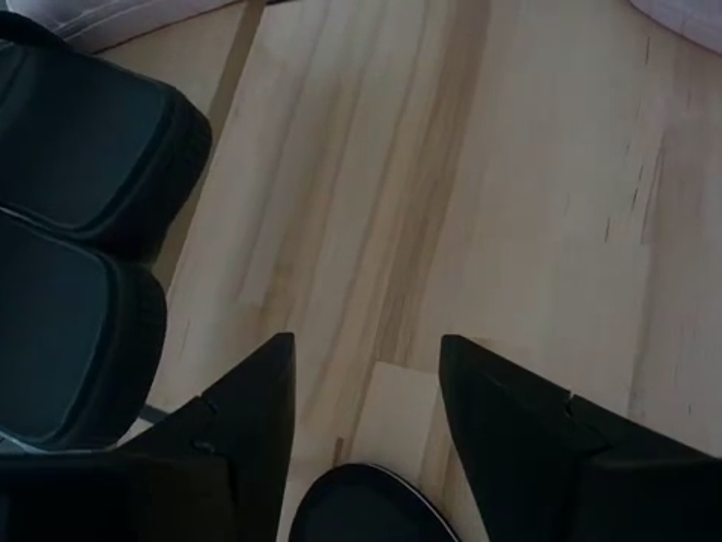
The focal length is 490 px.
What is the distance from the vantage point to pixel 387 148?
1.151ft

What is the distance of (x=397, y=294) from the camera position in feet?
1.023

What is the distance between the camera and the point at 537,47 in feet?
1.086

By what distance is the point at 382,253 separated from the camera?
1.067 feet

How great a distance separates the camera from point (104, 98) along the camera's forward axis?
0.220 m

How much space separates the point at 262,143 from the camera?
0.401 meters

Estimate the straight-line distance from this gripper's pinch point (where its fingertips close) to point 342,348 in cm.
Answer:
20.7

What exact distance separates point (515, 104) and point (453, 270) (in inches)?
4.63

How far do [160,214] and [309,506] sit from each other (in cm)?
18.0

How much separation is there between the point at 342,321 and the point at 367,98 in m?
0.173

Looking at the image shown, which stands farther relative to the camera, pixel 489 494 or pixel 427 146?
pixel 427 146

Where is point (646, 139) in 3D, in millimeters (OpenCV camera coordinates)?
(160, -74, 285)

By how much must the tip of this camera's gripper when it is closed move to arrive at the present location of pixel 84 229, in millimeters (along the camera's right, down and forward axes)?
(-117, -38, 84)

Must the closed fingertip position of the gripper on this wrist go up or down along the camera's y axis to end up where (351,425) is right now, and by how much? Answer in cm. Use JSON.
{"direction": "down", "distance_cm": 7.4}

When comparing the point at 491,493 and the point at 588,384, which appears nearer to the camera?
the point at 491,493

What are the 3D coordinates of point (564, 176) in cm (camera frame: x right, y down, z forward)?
(11.9, -5.5, 29.6)

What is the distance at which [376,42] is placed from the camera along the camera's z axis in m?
0.388

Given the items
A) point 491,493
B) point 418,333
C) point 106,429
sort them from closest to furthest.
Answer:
point 491,493 → point 106,429 → point 418,333

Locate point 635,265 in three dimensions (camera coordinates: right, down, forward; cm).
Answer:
(14.4, -0.3, 26.6)

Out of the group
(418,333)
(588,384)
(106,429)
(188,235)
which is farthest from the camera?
(188,235)

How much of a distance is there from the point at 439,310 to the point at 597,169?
0.398ft

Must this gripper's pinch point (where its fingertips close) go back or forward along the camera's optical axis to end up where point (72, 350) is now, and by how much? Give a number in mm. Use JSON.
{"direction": "forward", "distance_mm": 54}

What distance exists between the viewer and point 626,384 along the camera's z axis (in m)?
0.250

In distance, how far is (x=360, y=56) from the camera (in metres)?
0.390

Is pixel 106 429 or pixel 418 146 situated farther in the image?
pixel 418 146

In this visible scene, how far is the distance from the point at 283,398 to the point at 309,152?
315mm

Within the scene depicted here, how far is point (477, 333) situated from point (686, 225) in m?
0.120
